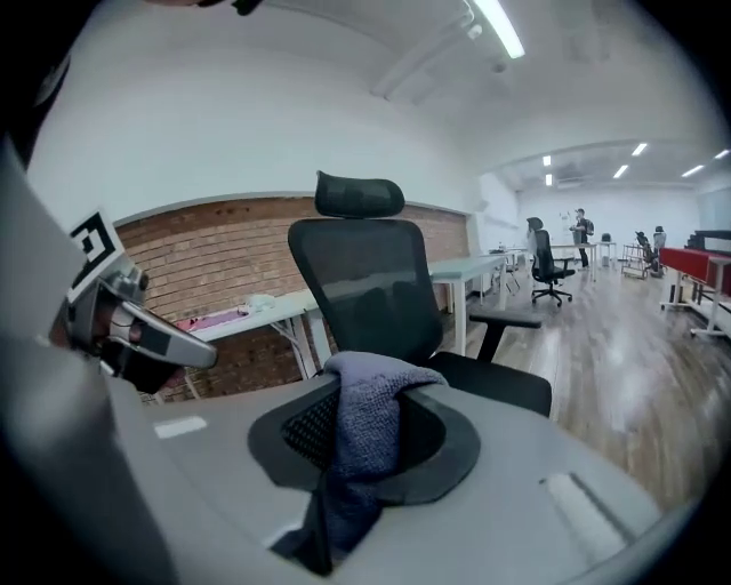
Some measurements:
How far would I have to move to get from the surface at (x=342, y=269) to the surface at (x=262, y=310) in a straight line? 441 mm
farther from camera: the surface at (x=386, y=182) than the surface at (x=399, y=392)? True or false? true
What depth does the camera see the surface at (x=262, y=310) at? 657 mm
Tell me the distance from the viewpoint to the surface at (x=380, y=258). 545 mm
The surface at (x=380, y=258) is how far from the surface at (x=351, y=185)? 262 mm
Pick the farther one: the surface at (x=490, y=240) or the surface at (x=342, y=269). the surface at (x=490, y=240)
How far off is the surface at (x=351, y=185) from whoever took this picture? 511 mm
